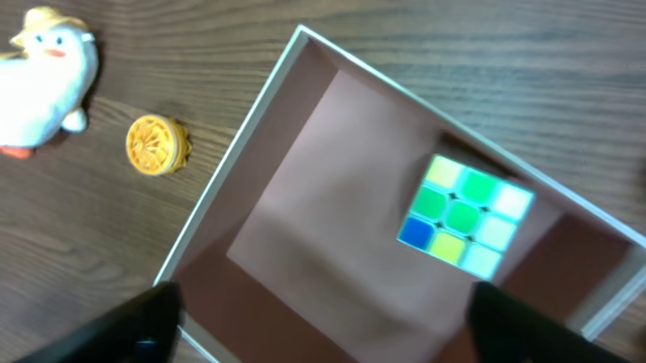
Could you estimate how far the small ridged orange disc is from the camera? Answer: around 27.7 cm
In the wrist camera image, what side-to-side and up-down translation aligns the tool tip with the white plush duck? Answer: left by 23.7 cm, up by 3.6 cm
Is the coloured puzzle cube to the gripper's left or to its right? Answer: right
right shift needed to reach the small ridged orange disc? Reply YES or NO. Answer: NO
